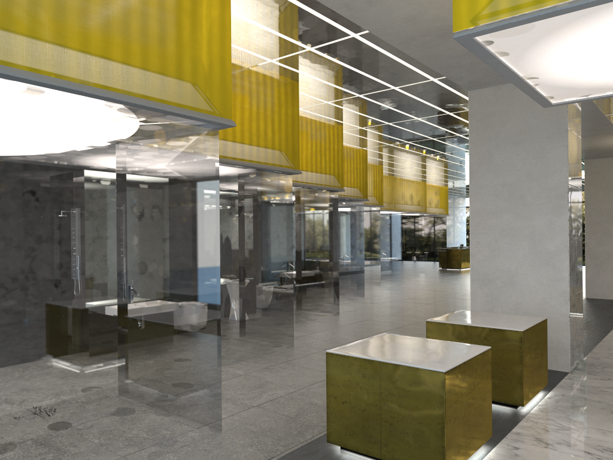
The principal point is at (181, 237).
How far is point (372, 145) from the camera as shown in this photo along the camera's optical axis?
1936 centimetres

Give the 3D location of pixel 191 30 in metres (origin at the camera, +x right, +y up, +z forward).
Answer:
(0.12, 2.42, 5.96)

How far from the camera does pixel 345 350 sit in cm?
585

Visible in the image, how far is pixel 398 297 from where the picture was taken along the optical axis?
20219mm

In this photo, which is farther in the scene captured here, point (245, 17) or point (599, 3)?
point (245, 17)

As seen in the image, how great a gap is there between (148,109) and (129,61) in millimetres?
535

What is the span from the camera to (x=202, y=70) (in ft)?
20.0

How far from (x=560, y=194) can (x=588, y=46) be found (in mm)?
5703

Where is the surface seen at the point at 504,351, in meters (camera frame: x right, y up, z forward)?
(4.52, -1.60, 7.19)

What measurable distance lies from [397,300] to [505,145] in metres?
10.5

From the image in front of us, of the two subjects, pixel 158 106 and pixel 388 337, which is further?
pixel 388 337

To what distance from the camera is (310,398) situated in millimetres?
7787

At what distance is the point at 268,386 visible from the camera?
27.6 ft

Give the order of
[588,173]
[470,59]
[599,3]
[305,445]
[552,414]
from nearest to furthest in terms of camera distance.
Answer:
[599,3] → [305,445] → [552,414] → [470,59] → [588,173]

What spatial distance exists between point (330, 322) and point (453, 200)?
35.3m

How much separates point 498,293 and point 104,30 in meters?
9.00

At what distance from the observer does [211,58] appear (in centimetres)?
619

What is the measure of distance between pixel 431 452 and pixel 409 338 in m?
1.74

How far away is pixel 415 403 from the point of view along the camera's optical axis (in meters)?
5.15

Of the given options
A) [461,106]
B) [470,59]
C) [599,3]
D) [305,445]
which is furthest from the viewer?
[461,106]

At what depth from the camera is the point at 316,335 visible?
12.7 meters

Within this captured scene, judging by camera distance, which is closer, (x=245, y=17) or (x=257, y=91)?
(x=245, y=17)

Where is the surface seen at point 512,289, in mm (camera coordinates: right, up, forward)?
(6304, -989, 9754)
